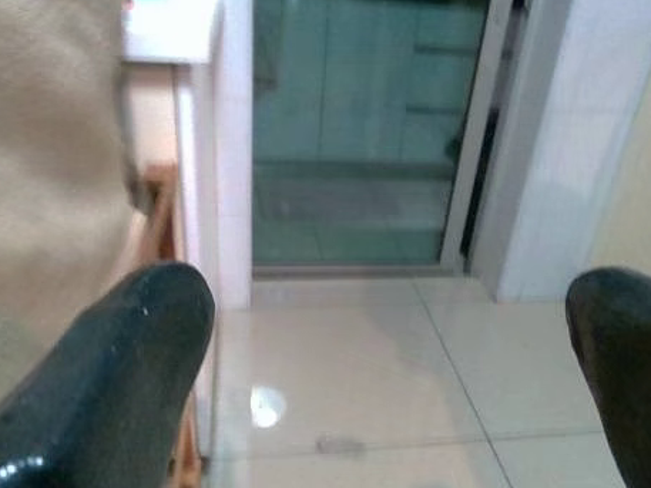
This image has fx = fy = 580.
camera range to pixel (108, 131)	0.435 meters.
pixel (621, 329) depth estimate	0.084 meters.
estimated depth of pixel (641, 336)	0.079 meters.
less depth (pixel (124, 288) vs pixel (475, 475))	Pixel (124, 288).
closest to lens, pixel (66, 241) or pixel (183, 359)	Pixel (183, 359).
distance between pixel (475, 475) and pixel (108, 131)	0.906 meters.
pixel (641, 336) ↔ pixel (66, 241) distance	0.320 meters.
